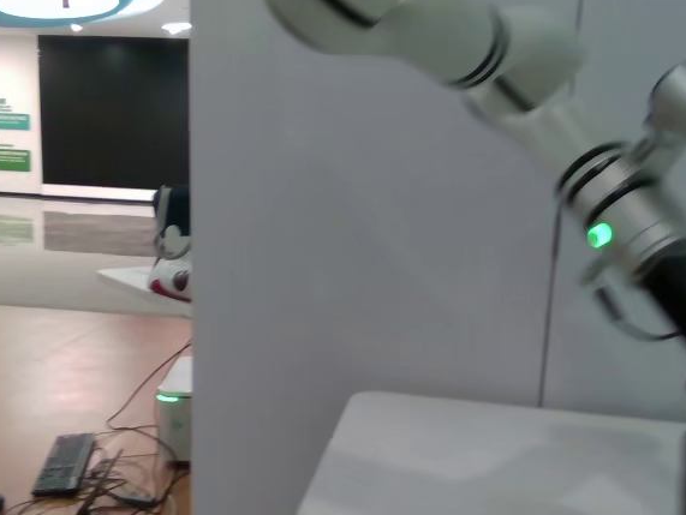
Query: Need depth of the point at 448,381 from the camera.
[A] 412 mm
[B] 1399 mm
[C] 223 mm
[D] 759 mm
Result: D
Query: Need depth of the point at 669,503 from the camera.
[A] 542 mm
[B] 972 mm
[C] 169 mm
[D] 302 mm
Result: A
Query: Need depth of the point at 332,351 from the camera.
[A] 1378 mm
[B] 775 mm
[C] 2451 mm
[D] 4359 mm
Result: B
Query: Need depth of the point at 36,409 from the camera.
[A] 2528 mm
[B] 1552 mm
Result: A
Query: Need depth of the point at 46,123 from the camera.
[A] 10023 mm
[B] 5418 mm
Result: B
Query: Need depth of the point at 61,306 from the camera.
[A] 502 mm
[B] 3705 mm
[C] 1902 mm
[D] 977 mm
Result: B
